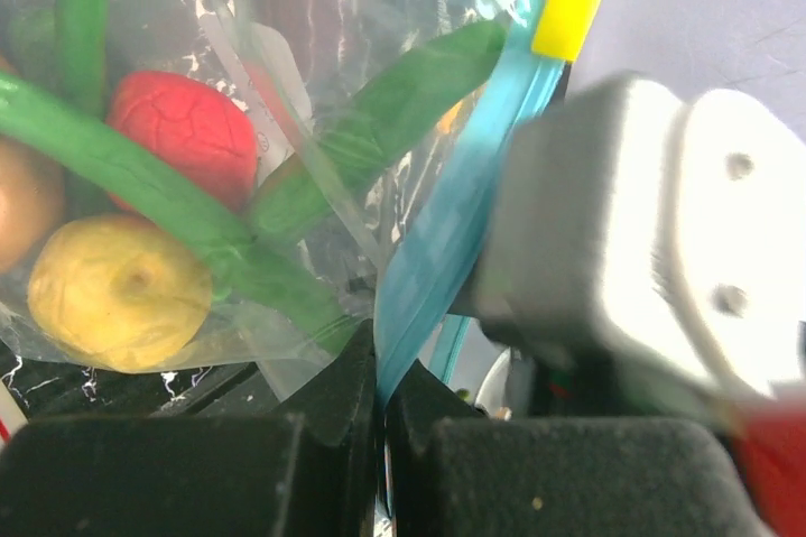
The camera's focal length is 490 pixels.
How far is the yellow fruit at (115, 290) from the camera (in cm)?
19.8
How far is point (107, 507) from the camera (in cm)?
2.9
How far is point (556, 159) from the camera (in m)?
0.07
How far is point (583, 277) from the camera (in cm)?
6.3
